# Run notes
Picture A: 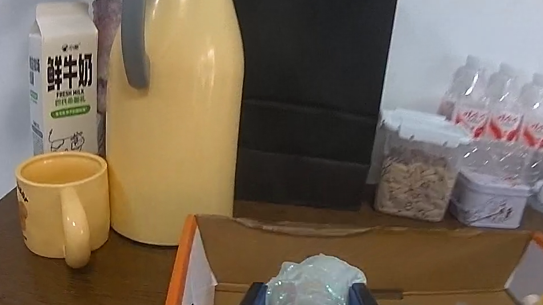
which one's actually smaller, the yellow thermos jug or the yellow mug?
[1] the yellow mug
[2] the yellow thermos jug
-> 1
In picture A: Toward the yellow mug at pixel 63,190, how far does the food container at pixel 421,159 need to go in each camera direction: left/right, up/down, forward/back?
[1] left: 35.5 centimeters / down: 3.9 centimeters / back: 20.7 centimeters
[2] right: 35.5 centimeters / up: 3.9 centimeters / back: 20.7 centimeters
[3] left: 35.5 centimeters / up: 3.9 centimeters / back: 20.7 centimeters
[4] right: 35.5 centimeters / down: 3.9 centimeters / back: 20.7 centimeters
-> 1
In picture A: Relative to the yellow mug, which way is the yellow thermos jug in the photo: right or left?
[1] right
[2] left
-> 1
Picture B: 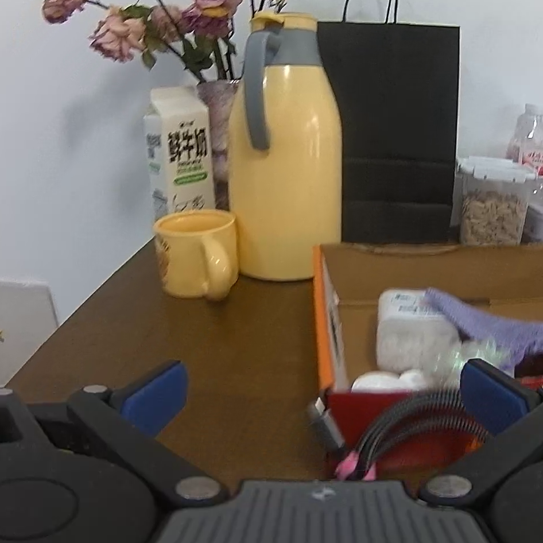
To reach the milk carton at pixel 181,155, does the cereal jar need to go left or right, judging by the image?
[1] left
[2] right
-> 1
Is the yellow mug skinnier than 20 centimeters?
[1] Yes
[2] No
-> 1
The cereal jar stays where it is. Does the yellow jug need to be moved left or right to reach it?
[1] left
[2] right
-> 2
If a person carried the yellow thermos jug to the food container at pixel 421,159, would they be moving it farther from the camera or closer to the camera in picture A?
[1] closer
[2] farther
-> 2
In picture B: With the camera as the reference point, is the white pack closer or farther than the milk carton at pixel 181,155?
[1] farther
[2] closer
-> 2
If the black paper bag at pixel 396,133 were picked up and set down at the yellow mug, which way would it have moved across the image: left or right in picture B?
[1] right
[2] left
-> 2
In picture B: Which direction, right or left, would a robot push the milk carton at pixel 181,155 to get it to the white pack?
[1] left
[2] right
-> 2
